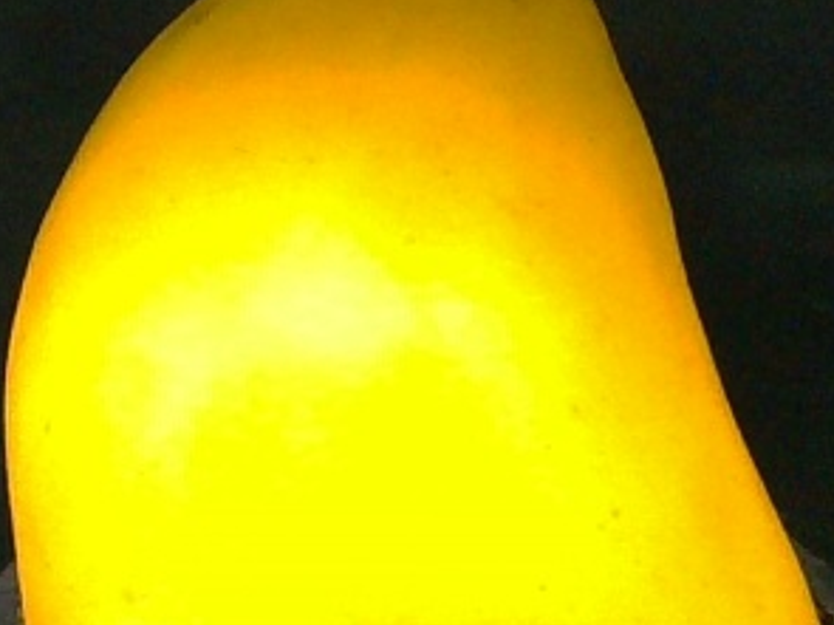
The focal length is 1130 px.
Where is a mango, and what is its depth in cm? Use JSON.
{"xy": [417, 468], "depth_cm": 6.9}
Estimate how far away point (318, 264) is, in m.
0.07
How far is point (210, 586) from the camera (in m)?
0.07
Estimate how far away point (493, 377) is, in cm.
7.0
